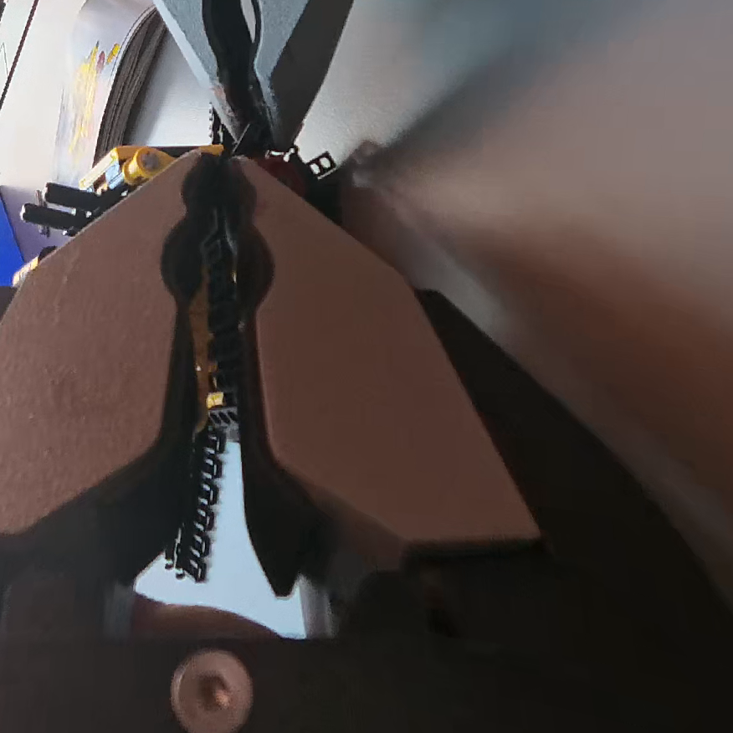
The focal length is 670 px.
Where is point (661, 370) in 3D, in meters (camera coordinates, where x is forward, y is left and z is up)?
(0.108, -0.040, 0.001)

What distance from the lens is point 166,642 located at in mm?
57

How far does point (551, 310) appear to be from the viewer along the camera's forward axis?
0.120 metres

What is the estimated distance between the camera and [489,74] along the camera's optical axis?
132mm

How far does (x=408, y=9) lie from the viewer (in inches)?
5.89

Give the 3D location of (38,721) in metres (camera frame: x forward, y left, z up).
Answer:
(0.051, 0.024, -0.025)

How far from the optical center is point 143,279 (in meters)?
0.091

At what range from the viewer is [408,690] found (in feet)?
0.190

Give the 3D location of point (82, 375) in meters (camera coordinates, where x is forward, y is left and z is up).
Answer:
(0.078, 0.034, -0.001)

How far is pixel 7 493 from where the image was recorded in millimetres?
66

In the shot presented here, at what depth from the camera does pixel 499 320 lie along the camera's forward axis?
12.8 centimetres

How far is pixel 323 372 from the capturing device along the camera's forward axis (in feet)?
0.278
